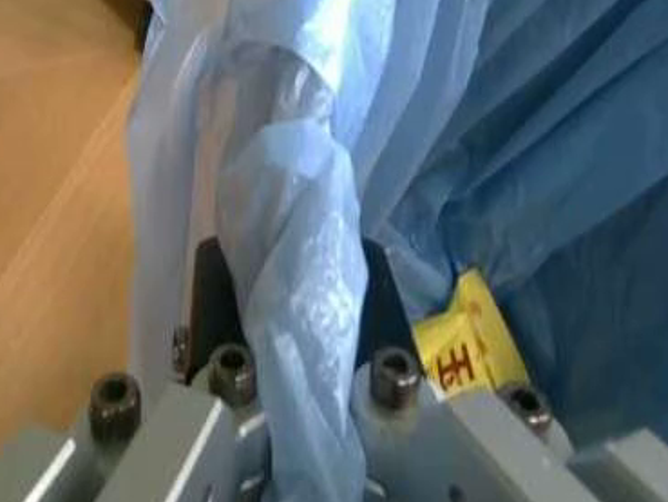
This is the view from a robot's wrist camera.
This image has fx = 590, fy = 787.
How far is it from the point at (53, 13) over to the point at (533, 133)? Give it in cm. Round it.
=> 60
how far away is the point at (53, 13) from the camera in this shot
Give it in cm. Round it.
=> 65
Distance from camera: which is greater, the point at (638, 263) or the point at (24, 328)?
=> point at (24, 328)
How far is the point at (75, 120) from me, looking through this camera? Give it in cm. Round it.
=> 60
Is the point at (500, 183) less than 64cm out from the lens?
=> yes
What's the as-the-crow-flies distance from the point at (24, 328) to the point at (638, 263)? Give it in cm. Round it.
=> 47
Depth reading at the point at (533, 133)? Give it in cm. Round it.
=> 25
